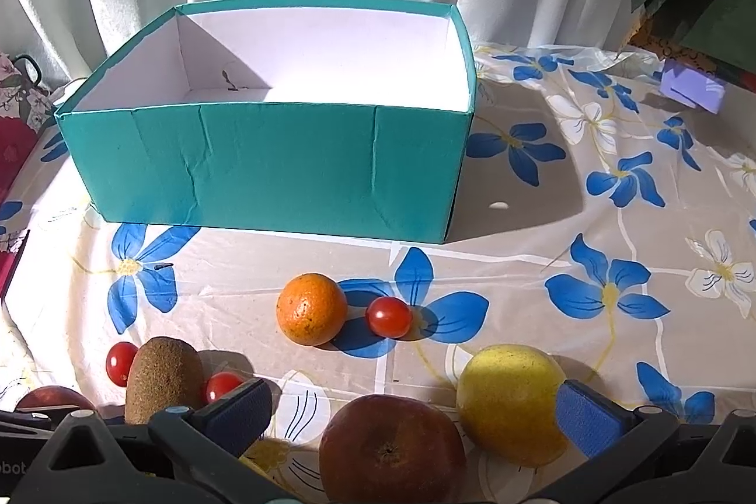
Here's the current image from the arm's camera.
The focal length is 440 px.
Before I do anything, I need to know how wide the cherry tomato @ (388, 317) is.
2.7 centimeters

The yellow pear-like fruit @ (508, 388) vs the cherry tomato @ (388, 317), which is nearer the lens?
the yellow pear-like fruit

Depth to the brown kiwi-like fruit @ (164, 375), please.
19.6 centimeters

If I'm looking through this camera, how far away is the teal box @ (317, 114)?
22.3 centimeters

